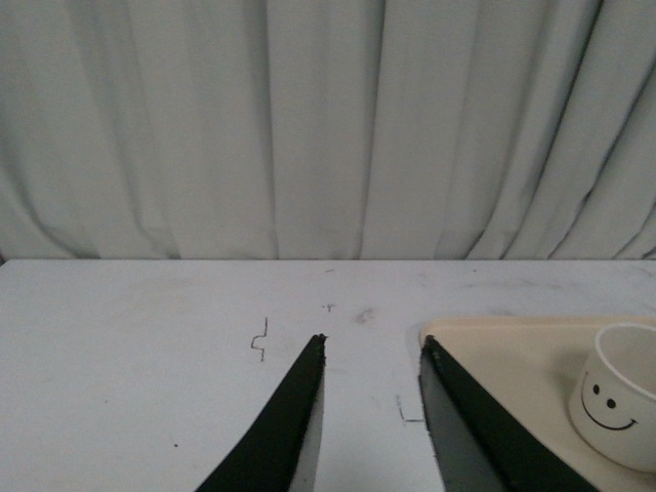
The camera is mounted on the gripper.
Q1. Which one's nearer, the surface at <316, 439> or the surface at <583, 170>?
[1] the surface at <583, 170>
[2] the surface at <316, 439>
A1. [2]

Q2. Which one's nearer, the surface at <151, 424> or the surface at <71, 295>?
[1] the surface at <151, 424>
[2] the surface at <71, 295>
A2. [1]

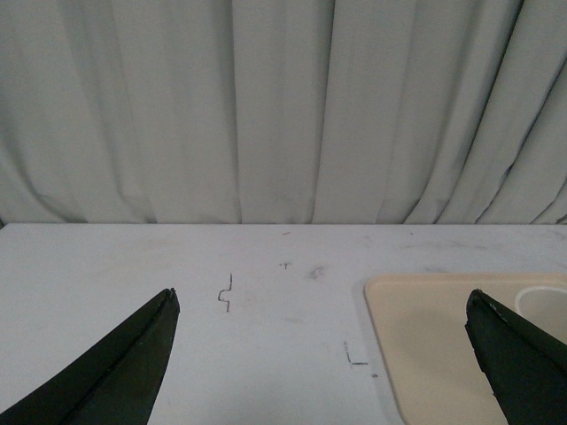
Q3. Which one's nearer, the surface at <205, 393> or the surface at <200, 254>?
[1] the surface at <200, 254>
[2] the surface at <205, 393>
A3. [2]

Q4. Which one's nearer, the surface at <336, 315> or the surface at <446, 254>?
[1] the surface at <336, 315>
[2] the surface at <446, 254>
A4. [1]

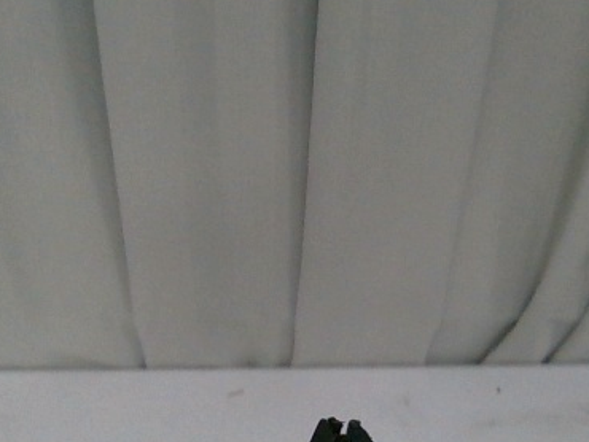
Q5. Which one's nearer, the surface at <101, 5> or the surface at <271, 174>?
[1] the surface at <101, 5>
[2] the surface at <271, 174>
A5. [1]

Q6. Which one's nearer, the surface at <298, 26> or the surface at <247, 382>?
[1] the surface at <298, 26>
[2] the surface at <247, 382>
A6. [1]

